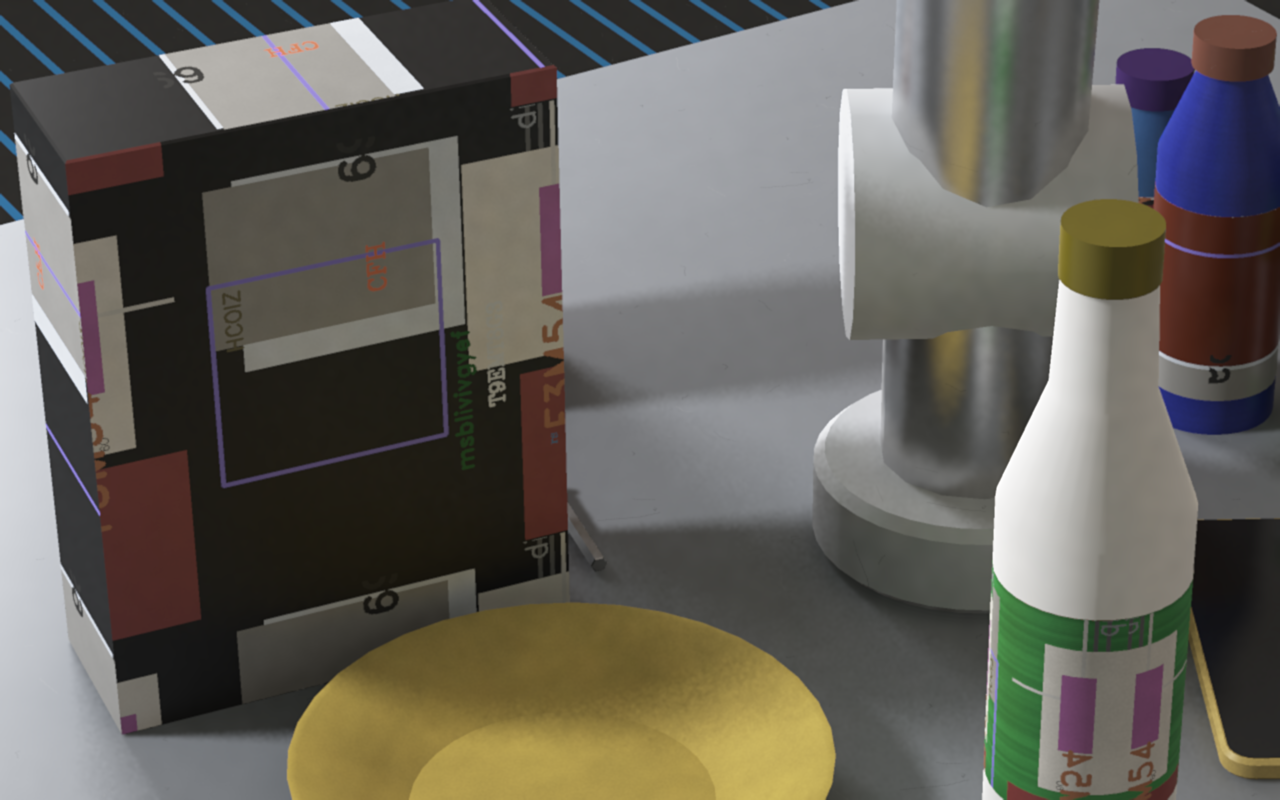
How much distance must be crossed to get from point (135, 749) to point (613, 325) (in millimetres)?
330

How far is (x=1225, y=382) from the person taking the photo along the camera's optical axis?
1391 millimetres

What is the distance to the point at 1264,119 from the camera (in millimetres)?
1349

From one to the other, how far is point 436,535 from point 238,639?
7.6cm

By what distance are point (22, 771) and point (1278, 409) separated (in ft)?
1.66

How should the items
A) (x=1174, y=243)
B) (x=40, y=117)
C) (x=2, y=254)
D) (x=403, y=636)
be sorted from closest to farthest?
(x=40, y=117), (x=403, y=636), (x=1174, y=243), (x=2, y=254)

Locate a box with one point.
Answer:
(297, 348)

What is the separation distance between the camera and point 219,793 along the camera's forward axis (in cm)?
121.1

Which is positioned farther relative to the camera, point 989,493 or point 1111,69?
point 1111,69

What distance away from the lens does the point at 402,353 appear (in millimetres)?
1215

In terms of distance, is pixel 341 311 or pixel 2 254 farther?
pixel 2 254

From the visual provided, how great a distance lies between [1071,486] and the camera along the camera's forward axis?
107.4cm

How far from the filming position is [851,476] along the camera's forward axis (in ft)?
4.31

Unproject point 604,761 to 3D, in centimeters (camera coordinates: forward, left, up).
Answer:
(121.7, 1.2, -11.9)

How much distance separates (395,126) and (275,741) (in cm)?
21.5

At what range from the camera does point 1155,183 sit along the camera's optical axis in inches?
54.36

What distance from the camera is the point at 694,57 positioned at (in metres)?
1.70

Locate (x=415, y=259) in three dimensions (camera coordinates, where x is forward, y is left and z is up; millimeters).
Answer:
(1200, 73, 46)
